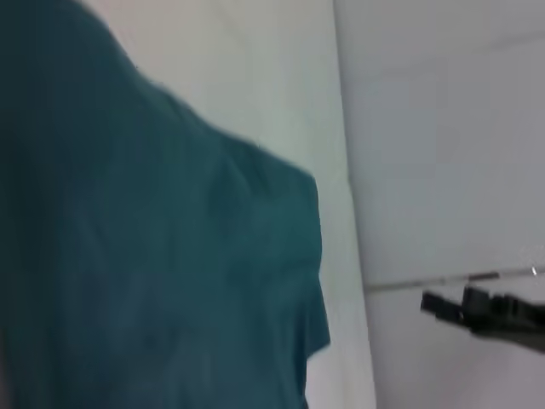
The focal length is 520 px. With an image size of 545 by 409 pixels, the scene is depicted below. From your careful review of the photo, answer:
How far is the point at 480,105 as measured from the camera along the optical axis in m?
0.822

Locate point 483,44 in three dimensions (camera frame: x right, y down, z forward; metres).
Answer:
(0.350, -0.265, 0.848)

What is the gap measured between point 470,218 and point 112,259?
65.2cm

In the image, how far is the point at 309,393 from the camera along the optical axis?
1.637 ft

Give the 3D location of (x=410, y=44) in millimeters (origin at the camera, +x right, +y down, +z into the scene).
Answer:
(250, -283, 905)

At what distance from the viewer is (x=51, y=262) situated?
8.52 inches

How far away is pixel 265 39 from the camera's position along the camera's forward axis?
565 mm

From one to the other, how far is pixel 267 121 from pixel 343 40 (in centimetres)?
51.8

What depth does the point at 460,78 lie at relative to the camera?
2.785 feet

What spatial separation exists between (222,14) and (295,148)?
0.614 feet

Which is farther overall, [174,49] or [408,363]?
[408,363]

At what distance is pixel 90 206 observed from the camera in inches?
9.57

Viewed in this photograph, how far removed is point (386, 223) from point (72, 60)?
0.660 meters

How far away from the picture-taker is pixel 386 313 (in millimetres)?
804

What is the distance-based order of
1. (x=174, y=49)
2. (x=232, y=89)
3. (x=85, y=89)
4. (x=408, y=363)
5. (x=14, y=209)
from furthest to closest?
1. (x=408, y=363)
2. (x=232, y=89)
3. (x=174, y=49)
4. (x=85, y=89)
5. (x=14, y=209)

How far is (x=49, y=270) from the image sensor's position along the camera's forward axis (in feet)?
0.706

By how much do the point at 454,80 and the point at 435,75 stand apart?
33 mm

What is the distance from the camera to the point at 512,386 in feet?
2.325

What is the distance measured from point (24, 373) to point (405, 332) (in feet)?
2.212

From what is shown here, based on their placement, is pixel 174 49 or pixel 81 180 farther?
pixel 174 49

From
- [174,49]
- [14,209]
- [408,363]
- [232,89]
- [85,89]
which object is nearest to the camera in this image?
[14,209]

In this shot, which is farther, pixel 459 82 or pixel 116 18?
pixel 459 82

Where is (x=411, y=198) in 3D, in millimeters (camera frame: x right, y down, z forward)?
(231, -16, 830)
